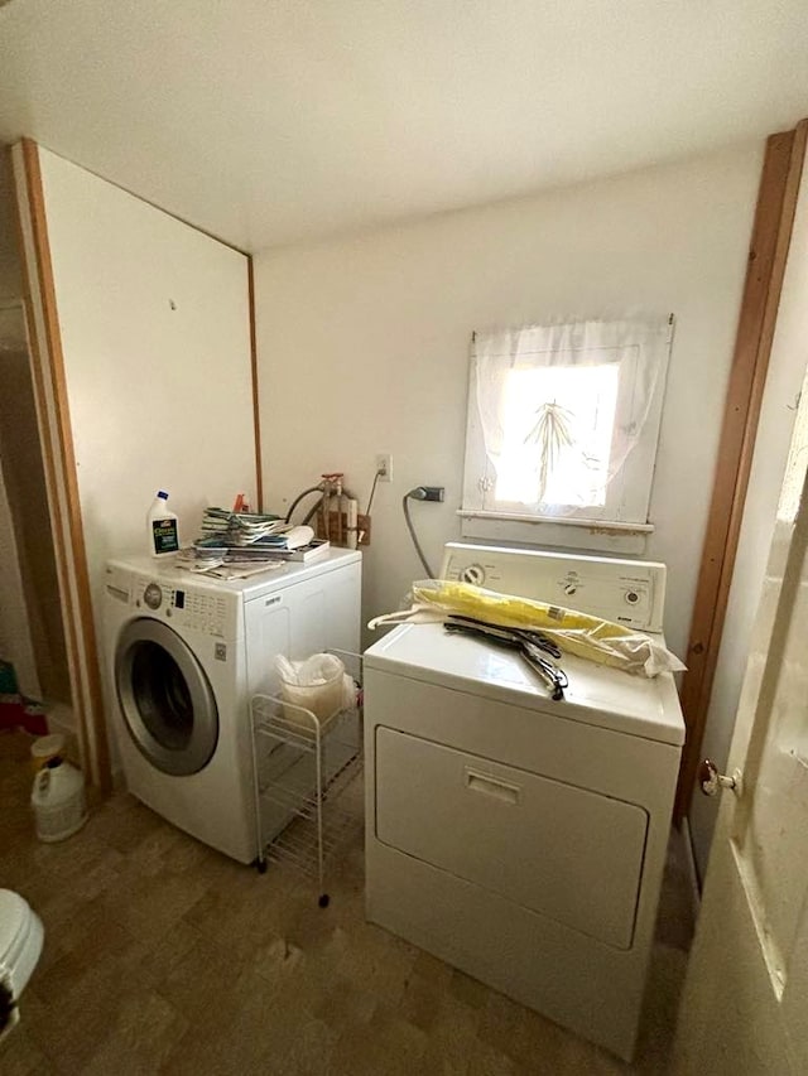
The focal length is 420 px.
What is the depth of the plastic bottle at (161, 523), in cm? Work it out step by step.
Endpoints: (161, 490), (164, 556)
Physical span ≈ 24.4 cm
Span in the image = √((164 - 161)² + (556 - 490)²) = 66 px
Distance = focal length × physical span / span in the image = 420 × 24.4 / 66 = 155.3 cm
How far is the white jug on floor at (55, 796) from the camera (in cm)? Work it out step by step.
Endpoints: (58, 760), (58, 842)
Physical span ≈ 29.1 cm
Span in the image = 842 - 760 = 82 px
Distance = focal length × physical span / span in the image = 420 × 29.1 / 82 = 149.0 cm
